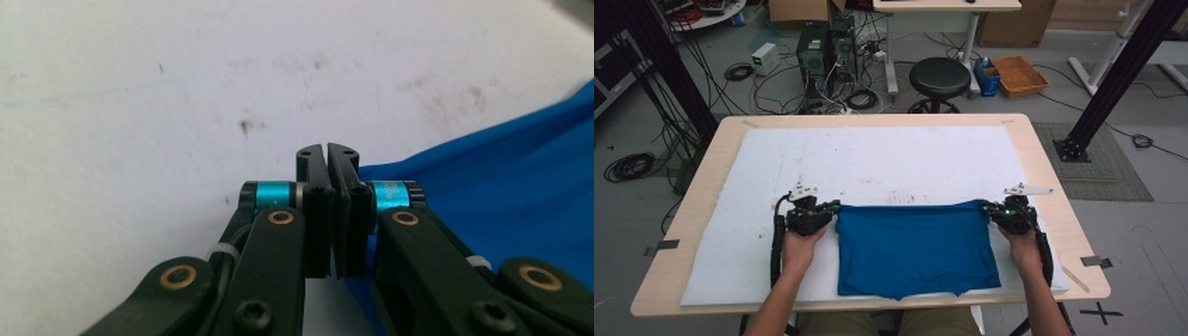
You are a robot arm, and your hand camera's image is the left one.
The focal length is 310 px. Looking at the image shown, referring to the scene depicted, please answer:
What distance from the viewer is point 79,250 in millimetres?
103

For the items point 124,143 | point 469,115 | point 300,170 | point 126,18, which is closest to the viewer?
point 300,170

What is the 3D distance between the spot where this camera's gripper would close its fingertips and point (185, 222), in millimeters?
55

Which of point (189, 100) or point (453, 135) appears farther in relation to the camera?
point (453, 135)

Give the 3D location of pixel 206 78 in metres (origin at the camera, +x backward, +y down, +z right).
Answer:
(-0.169, -0.049, -0.050)

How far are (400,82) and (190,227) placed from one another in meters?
0.171

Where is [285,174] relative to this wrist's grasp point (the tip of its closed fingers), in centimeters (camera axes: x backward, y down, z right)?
(-3.0, -0.4, -1.5)

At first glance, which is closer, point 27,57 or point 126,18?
point 27,57

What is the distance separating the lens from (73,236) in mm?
105

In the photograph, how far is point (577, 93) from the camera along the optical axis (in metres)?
0.260

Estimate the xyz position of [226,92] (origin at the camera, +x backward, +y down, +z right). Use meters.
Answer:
(-0.167, -0.042, -0.039)

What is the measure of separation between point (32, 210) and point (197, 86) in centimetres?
9.2

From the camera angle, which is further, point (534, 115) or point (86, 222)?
point (534, 115)

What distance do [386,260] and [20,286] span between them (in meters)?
0.110

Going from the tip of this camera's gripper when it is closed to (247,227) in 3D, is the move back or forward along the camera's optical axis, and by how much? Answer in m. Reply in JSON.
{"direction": "back", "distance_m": 0.034}

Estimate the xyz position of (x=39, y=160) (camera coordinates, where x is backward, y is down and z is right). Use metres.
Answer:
(-0.118, -0.003, -0.101)

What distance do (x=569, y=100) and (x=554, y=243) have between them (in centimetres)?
15.4

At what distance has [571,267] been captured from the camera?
15.2cm

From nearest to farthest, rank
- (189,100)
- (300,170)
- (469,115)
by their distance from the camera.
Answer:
1. (300,170)
2. (189,100)
3. (469,115)

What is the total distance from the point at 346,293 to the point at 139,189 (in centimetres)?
9.2

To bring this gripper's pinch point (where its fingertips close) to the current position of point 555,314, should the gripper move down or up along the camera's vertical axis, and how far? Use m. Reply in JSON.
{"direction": "down", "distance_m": 0.017}

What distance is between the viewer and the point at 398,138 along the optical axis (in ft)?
0.589

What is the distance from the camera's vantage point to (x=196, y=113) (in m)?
0.153

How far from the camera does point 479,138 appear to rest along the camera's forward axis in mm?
195

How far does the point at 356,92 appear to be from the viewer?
0.196 metres

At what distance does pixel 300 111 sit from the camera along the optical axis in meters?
0.172

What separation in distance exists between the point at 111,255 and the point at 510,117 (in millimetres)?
262
